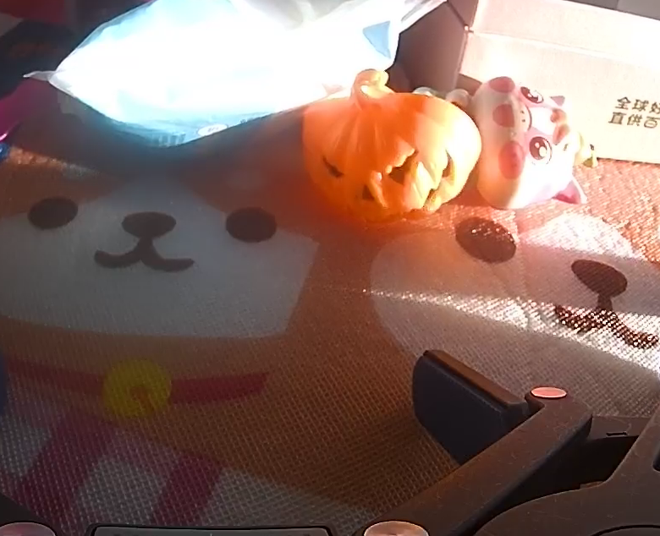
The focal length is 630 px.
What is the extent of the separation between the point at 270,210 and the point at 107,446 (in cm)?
9.9

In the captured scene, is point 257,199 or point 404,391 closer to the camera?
point 404,391

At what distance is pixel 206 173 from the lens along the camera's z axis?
21.8 cm

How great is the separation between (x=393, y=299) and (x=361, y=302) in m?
0.010

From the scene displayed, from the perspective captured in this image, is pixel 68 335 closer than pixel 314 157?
Yes

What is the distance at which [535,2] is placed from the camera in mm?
213

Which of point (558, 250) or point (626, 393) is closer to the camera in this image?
point (626, 393)

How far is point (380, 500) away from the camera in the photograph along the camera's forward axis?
0.141 metres

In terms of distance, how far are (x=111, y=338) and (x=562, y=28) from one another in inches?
7.62

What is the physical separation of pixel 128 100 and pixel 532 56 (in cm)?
15.4

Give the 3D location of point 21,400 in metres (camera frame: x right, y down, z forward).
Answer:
(-0.074, 0.034, 0.140)

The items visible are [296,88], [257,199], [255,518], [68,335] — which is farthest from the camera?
[257,199]

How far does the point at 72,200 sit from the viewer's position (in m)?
0.197

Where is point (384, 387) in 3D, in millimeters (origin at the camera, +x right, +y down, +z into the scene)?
(15, 31, 164)

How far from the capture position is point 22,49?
10.69 inches

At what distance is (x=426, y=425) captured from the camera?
14.5 cm

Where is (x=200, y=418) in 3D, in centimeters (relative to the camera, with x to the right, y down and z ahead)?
(-3.0, 3.7, 14.8)

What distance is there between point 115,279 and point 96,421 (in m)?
0.048

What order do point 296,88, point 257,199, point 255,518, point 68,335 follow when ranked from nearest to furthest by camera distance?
point 255,518, point 68,335, point 296,88, point 257,199

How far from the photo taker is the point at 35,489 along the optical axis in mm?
124

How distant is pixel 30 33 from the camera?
0.284 meters

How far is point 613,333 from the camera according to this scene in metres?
0.190

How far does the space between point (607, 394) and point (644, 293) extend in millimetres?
53
